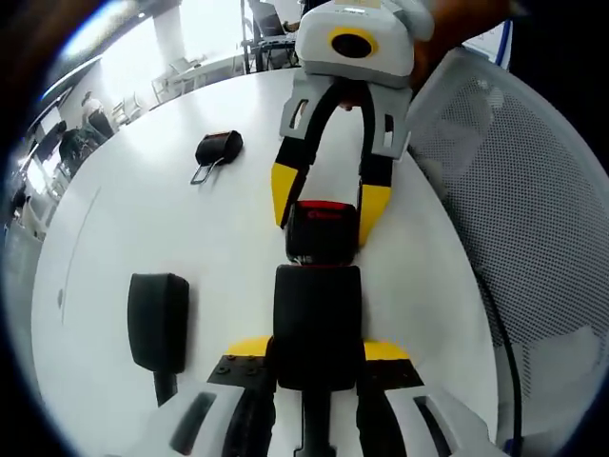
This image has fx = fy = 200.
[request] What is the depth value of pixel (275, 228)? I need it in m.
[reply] 0.164 m
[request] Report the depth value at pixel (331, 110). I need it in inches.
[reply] 5.6 in
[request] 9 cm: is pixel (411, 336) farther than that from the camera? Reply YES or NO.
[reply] YES
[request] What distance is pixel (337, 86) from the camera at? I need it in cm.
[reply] 12.0 cm
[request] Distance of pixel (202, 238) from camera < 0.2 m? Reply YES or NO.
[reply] YES
